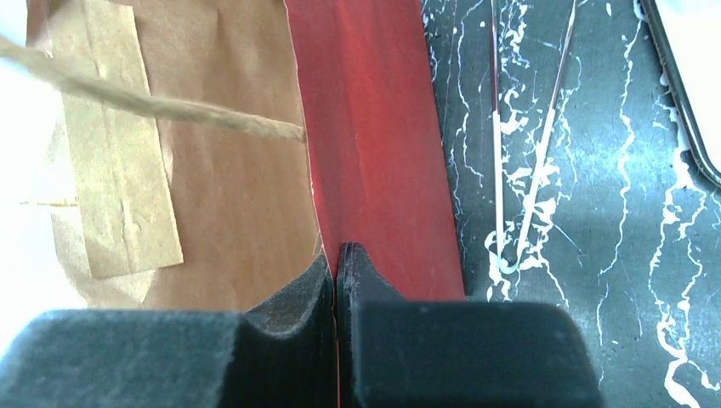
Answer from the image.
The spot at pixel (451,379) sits 0.031 m from the camera.
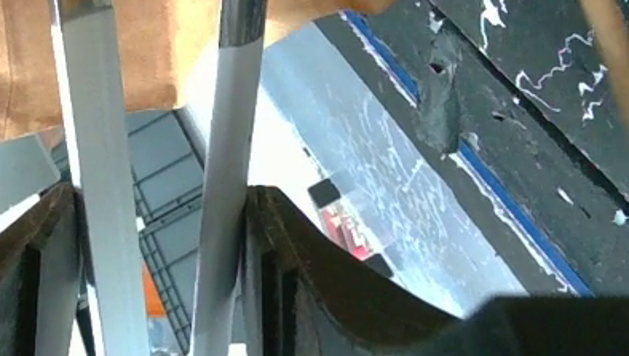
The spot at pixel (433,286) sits 0.578 m from the camera.
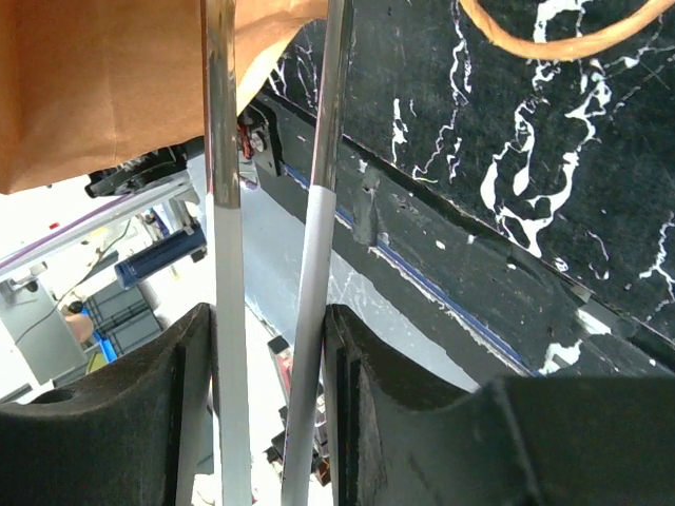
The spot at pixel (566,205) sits 0.199 m from the camera.
